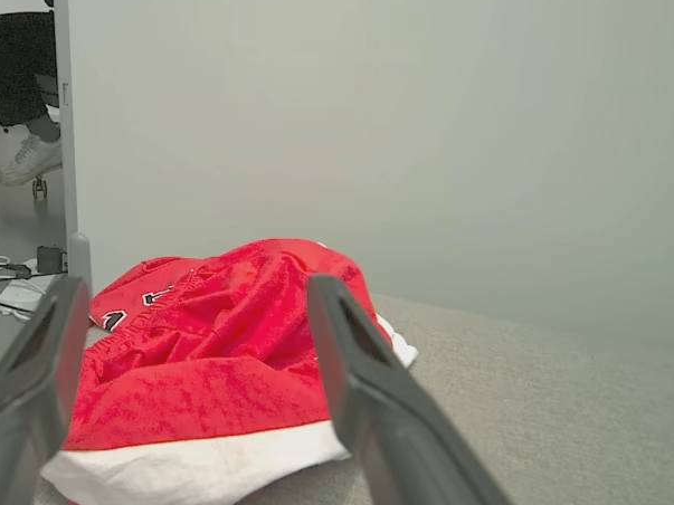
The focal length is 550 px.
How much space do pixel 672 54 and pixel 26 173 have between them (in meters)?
1.641

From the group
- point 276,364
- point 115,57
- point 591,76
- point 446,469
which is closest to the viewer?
point 446,469

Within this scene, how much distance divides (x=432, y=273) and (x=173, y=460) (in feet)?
1.977

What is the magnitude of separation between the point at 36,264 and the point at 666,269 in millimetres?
1198

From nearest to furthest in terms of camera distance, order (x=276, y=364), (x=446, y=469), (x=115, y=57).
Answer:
(x=446, y=469), (x=276, y=364), (x=115, y=57)

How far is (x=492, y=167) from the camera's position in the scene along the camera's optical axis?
0.749 metres

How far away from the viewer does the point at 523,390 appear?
1.342 feet

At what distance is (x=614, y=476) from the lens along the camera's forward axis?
33.4 centimetres

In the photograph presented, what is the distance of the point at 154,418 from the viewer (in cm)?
24.9

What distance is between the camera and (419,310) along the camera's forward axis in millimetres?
536

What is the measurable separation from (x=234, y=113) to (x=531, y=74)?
37.3 cm

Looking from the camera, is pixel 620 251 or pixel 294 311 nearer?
pixel 294 311

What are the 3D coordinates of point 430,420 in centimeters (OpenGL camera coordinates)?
(1.2, -2.2, -7.5)

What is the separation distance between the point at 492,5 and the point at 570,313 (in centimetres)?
40.1

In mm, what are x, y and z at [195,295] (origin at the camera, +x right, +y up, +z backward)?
(-96, -29, -364)

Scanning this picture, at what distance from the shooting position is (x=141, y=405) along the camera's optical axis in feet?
0.823

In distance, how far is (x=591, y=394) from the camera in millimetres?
415

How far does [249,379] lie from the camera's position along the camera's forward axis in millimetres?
266

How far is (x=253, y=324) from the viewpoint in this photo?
33.6 centimetres

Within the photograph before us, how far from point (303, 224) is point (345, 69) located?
0.219 meters

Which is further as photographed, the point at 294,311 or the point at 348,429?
the point at 294,311

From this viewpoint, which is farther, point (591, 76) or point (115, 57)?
point (115, 57)

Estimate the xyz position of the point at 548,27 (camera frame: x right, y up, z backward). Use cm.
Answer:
(23.5, 25.8, -68.8)
